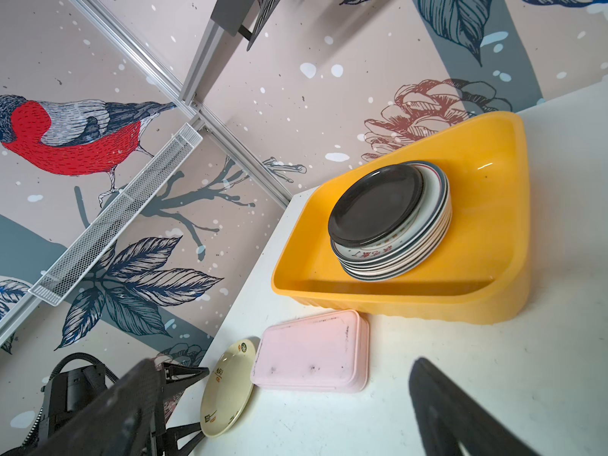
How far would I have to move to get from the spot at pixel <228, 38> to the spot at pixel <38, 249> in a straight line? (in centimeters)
Close to 58.1 cm.

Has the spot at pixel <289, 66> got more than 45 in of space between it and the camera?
no

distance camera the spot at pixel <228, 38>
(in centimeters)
The depth is 51.5 cm.

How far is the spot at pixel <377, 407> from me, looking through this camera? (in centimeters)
28.4 cm.

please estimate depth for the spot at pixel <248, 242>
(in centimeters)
About 79.6 cm.

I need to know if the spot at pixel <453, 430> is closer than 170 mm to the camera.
yes

